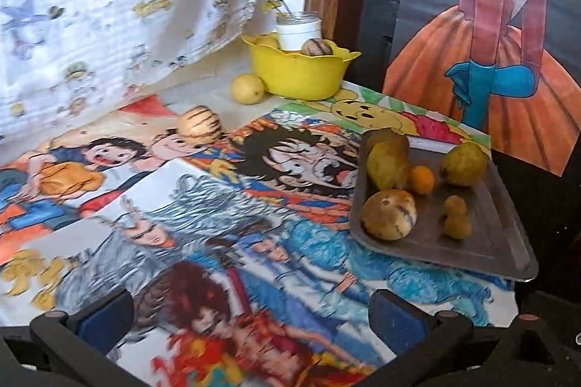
Imagine looking back at the camera from the far side of the scene. Would the white jar near 293,27 be on your left or right compared to the striped fruit near 197,125?
left
If this photo were turned upside down, would the striped fruit near 197,125 show up to the right or left of the white jar near 293,27?
right
In a Cartesian frame with y pointing up over the image, would subtracting the y of the white jar near 293,27 from the y of the striped fruit near 197,125 give a positive or negative number?
negative
Turning the camera which way, left or right, would fail to move the grey metal tray near 497,249 toward the centre of the frame?
left
